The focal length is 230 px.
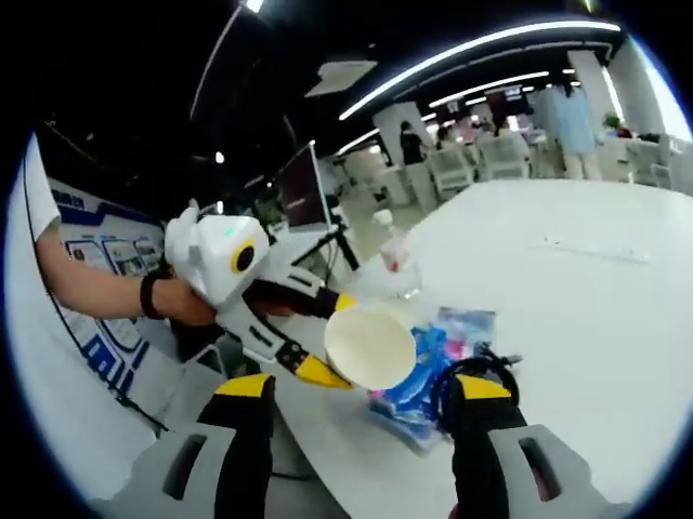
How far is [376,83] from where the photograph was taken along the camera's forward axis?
3359mm

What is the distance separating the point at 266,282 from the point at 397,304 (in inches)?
11.83

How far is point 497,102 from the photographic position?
6.619 feet

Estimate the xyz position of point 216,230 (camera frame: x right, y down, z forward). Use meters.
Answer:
(-0.105, -0.030, 0.148)

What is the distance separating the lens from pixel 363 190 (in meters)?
4.704

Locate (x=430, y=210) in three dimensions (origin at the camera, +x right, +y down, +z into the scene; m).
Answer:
(1.169, -0.944, 3.390)

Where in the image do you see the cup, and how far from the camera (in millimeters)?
(370, 347), 165 millimeters

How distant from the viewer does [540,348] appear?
0.704 ft

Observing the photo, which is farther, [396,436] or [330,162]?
[330,162]

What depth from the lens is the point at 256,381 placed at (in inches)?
3.57

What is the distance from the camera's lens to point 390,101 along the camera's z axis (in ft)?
12.894

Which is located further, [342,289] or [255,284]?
[342,289]

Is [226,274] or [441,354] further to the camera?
[441,354]

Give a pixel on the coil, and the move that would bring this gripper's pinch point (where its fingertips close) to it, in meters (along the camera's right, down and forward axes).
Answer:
(479, 371), offset (0.139, 0.069, 0.104)

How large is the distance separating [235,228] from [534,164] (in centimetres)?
299.6

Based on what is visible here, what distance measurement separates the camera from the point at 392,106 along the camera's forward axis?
3.984 meters

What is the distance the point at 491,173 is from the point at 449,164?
1.828 feet

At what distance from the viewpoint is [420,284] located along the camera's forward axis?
45.7 cm

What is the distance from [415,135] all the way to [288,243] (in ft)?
10.043
